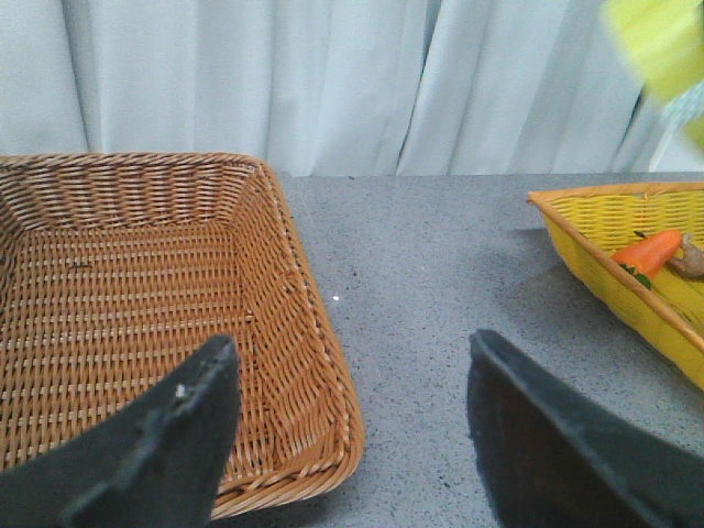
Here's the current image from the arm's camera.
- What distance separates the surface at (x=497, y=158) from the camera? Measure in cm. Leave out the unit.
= 71.3
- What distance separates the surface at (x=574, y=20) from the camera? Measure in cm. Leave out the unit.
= 62.3
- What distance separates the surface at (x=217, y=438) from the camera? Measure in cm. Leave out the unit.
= 9.1
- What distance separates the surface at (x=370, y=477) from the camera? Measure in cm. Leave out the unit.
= 33.1
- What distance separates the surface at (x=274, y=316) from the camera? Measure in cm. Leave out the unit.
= 37.9
